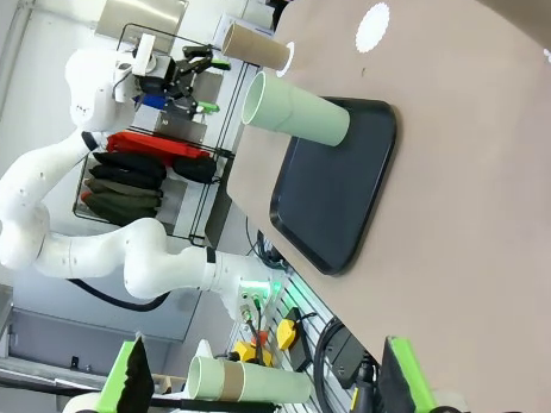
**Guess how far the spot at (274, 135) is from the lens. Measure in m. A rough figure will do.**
1.0 m

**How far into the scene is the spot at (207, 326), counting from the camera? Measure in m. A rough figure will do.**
3.8 m

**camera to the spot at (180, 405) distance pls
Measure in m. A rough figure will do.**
0.7 m

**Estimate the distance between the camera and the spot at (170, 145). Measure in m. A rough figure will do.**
4.1 m

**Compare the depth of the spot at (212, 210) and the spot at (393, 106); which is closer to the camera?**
the spot at (393, 106)

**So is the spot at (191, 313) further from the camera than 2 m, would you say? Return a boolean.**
true

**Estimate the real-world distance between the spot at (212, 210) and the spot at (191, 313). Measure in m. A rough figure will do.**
1.2 m

